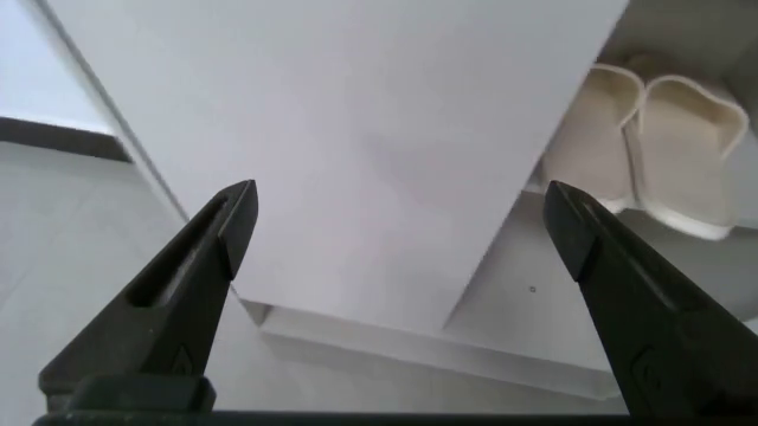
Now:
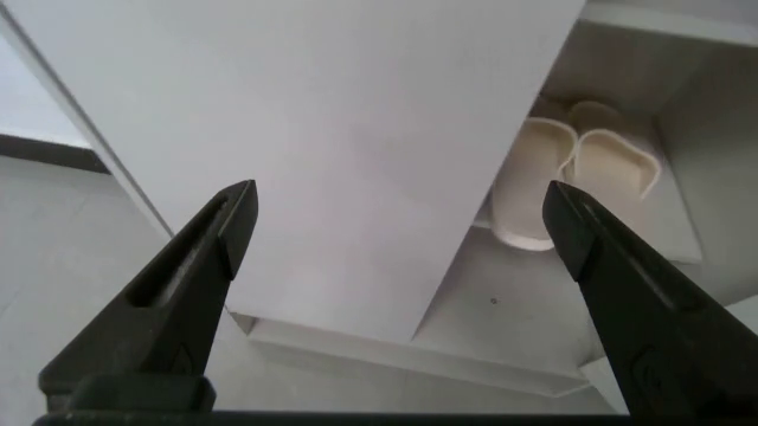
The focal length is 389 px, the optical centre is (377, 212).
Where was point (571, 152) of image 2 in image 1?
[635, 104]
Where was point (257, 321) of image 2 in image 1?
[271, 310]
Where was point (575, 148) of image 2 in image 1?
[640, 99]
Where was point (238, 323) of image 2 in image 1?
[249, 313]
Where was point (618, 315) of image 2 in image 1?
on the gripper
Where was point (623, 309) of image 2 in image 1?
on the gripper
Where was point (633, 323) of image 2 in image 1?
on the gripper
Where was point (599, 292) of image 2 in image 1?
on the gripper
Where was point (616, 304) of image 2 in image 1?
on the gripper
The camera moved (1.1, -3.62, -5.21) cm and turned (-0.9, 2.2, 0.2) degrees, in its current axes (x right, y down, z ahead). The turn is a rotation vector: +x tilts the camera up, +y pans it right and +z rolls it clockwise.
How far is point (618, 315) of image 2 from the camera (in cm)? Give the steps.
Match in image 1: it moves with the camera, so can't triangulate
Depth ≈ 9.3 cm
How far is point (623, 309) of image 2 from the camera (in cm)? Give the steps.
Match in image 1: it moves with the camera, so can't triangulate
Depth ≈ 9.1 cm
